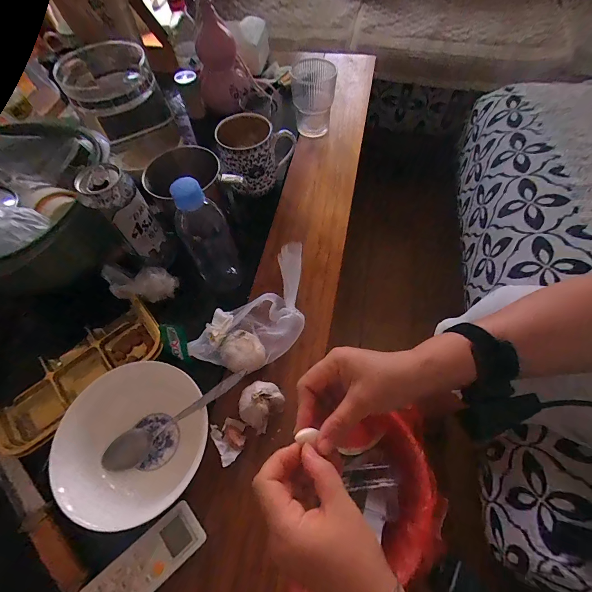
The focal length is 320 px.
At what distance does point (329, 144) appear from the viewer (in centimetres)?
66.8

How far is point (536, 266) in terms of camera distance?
52.2 centimetres

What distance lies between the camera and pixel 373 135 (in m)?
1.055

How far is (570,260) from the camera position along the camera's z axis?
50.5 cm

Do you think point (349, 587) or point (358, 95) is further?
point (358, 95)

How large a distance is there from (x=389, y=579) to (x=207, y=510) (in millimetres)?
210

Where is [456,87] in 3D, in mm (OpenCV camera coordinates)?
(412, -536, 829)

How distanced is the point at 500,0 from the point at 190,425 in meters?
1.142

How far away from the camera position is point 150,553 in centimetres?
32.4

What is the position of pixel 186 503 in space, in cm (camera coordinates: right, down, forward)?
(-11.9, 22.4, 34.8)

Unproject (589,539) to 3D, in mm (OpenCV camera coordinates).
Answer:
(333, 277, 366)

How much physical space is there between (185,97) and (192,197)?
0.491m

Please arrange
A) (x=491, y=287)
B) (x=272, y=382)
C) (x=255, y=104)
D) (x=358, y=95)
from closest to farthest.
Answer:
(x=272, y=382), (x=491, y=287), (x=255, y=104), (x=358, y=95)

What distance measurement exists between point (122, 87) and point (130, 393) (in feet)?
1.505

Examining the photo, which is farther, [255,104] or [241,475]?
[255,104]

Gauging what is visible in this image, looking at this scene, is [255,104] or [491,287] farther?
[255,104]

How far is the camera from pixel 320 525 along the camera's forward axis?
0.225 m

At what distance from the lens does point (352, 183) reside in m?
0.609

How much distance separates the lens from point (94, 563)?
32.0cm

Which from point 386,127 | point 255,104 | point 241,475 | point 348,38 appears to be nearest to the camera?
point 241,475

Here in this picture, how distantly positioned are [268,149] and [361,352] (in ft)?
1.233

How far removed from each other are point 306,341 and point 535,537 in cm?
37.7

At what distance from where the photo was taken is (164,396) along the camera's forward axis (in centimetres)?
40.3
